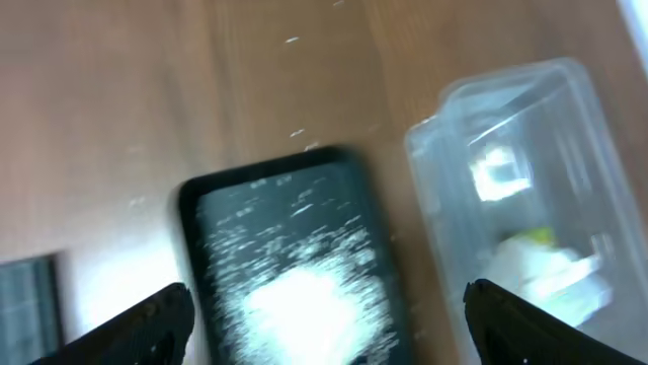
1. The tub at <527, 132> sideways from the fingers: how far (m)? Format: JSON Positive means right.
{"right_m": 0.223}
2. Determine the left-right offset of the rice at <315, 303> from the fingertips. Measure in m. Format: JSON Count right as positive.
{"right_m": -0.011}
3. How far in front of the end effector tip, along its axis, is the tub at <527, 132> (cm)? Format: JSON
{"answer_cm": 28.1}
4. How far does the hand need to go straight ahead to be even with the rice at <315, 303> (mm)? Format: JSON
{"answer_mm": 178}
